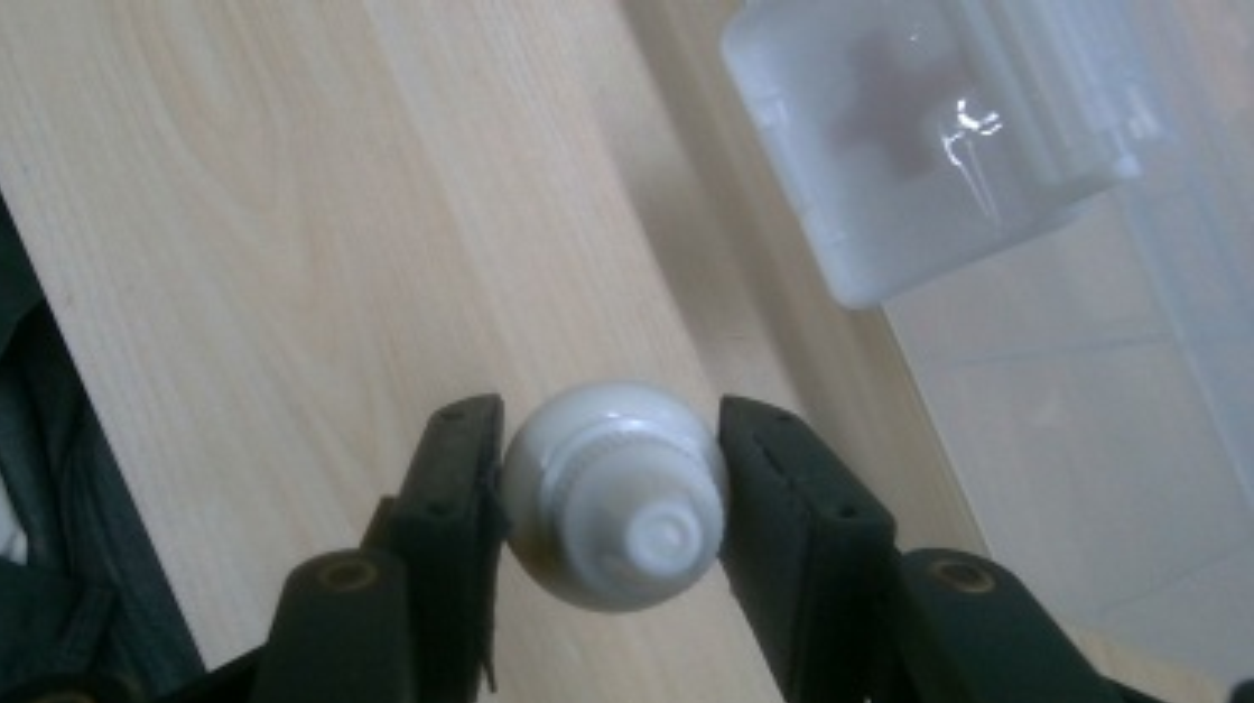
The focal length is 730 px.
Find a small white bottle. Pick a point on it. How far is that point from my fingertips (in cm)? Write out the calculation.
Where the fingertips would meet: at (597, 445), depth ≈ 11.2 cm
Small white bottle: at (613, 469), depth ≈ 8.1 cm
Ahead = object depth − fingertip depth = 8.1 − 11.2 = -3.1 cm
Right of the fingertips ≈ -0.1 cm
Down from the fingertips ≈ 0.1 cm
Straight-line distance = √(ahead² + right² + down²) = √((-3.1)² + (-0.1)² + 0.1²) = 3.1 cm
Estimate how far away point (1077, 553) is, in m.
0.220
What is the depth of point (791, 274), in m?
0.214
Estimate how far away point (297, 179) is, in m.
0.201
